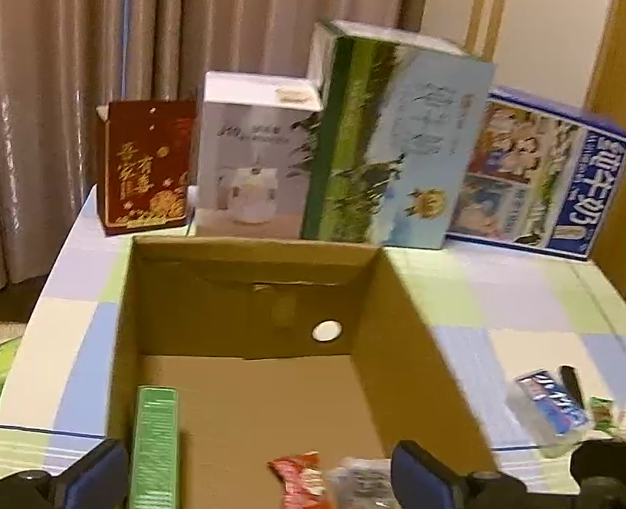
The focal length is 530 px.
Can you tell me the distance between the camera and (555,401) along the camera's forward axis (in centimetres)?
47.5

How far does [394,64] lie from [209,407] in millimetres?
418

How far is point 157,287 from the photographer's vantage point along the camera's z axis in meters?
0.43

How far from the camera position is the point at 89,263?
57.9 centimetres

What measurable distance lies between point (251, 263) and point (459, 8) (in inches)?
42.57

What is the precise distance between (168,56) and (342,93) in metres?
0.98

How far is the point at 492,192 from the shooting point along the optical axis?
0.74 metres

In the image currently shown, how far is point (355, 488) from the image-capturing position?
0.37 meters

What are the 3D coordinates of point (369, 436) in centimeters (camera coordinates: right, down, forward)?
(5.1, 15.6, 44.0)

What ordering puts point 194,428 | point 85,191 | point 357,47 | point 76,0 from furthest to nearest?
1. point 85,191
2. point 76,0
3. point 357,47
4. point 194,428

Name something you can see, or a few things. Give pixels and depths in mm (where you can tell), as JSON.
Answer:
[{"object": "white humidifier box", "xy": [253, 153], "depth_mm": 613}, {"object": "clear wrapped pack", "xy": [366, 508]}, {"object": "open cardboard box", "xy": [424, 352], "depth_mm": 374}, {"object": "blue milk carton", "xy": [537, 174], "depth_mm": 726}, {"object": "red candy packet", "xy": [305, 487], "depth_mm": 369}, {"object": "green milk carton", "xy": [397, 138], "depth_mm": 631}]

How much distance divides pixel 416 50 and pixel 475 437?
1.441ft

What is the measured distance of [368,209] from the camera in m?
0.68

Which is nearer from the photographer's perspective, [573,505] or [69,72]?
[573,505]

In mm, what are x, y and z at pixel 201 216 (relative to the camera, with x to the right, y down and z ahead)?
(-138, -48, 648)

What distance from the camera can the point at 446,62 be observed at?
0.58 meters

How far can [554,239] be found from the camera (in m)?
0.78

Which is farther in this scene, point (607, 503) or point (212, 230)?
point (212, 230)
